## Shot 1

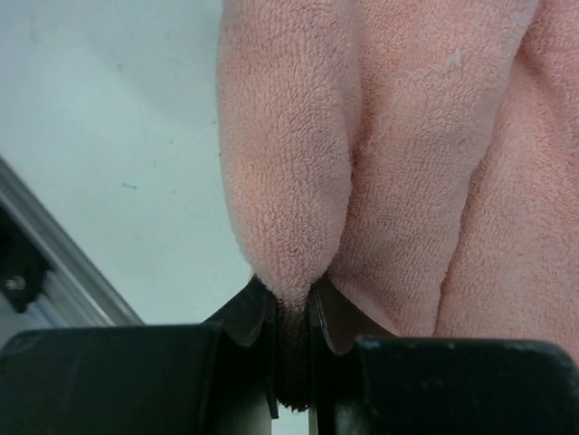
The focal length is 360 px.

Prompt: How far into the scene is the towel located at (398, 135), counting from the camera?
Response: Looks like 117 mm.

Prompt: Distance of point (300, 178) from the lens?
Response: Close to 102 mm.

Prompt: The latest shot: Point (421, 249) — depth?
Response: I'd estimate 125 mm.

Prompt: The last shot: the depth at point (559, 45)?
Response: Estimated at 126 mm.

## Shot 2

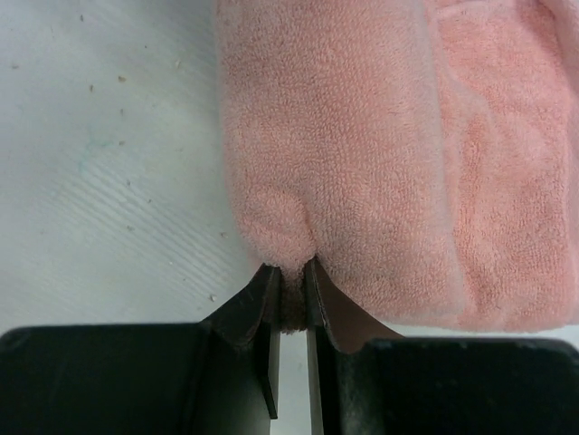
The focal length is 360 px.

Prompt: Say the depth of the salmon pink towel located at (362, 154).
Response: About 123 mm from the camera.

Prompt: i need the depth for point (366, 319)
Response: It's roughly 84 mm from the lens.

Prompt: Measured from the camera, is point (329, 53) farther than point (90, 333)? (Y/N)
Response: Y

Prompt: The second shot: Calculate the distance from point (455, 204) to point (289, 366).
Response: 129 mm

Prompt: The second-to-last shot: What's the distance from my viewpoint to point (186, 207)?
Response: It's 233 mm away.

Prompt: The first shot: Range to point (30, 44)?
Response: It's 272 mm away.

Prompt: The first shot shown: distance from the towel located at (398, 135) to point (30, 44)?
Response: Around 305 mm, point to point.

